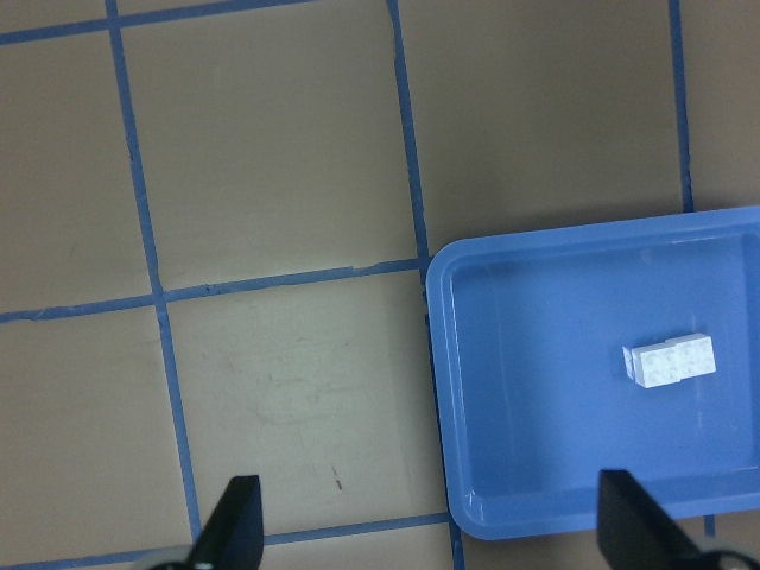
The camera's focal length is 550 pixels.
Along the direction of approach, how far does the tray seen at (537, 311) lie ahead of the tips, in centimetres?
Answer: ~34.2 centimetres.
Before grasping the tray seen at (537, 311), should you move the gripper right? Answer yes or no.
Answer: Yes.
